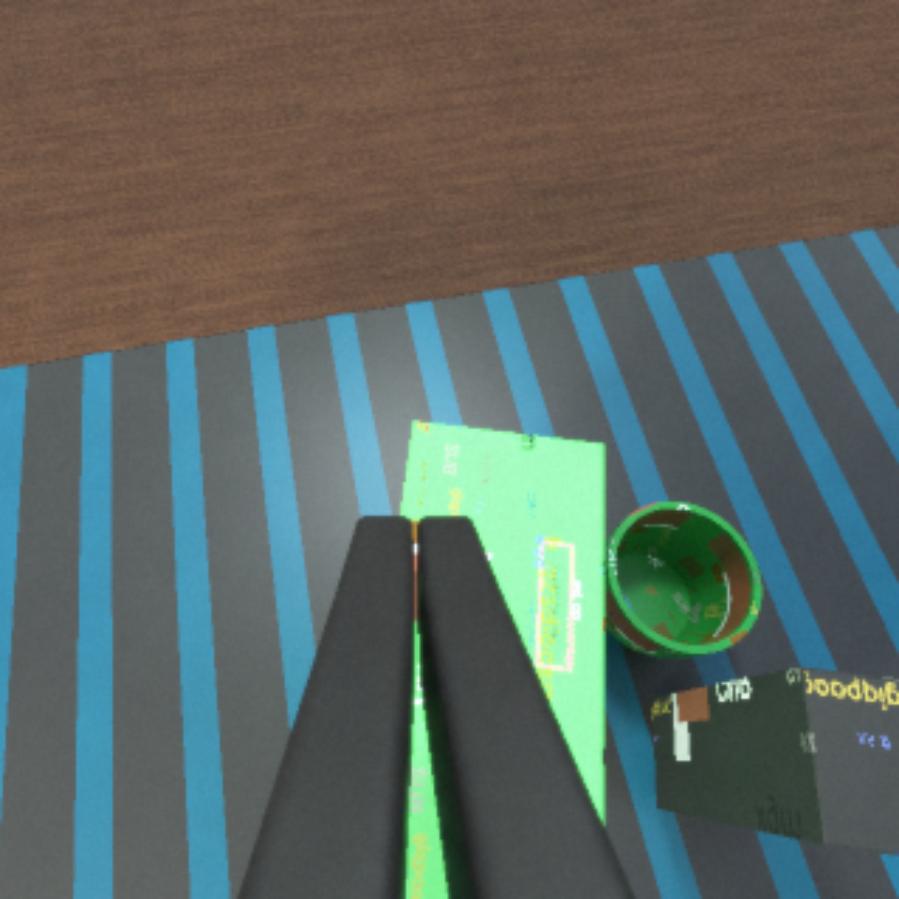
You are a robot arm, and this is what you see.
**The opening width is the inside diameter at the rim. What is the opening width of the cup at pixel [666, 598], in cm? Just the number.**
6.4

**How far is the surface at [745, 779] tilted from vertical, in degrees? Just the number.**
0

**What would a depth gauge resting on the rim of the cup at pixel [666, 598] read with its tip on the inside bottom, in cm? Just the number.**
6.0

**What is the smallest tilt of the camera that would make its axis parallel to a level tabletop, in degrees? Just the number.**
67

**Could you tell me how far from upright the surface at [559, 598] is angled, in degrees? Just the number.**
90

